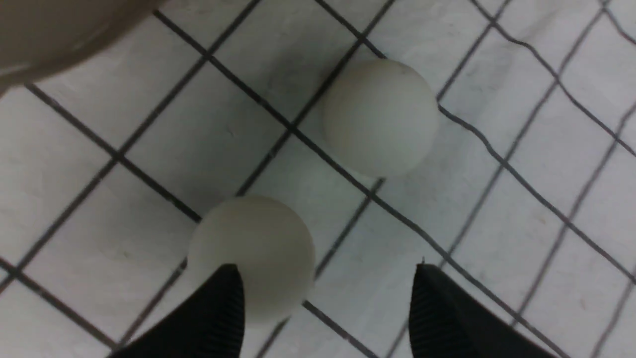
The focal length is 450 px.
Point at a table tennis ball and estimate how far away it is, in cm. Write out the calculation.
Location: (380, 120)
Opposite edges: (381, 59), (381, 176)
Size in pixels = 176 - 59 = 117 px
Physical size ≈ 4.4 cm
Depth = focal length × physical size / size in pixels = 450 × 4.4 / 117 = 16.9 cm
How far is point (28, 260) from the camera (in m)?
0.15
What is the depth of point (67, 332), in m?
0.15
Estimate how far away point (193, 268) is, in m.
0.14
